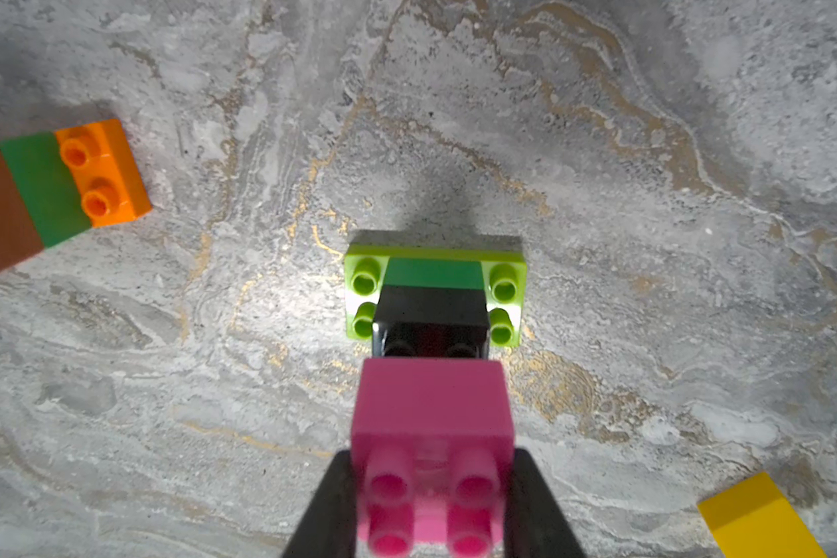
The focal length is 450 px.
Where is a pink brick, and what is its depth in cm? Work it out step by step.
Location: (431, 434)
Endpoints: (353, 459), (511, 461)
Size in pixels = √((511 - 353)² + (461 - 459)²) = 158 px
Real size ≈ 2.9 cm
Depth = focal length · real size / size in pixels = 450 · 2.9 / 158 = 8.3 cm
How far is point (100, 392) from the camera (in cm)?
18.7
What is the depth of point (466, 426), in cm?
8.3
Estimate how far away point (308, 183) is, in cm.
15.7
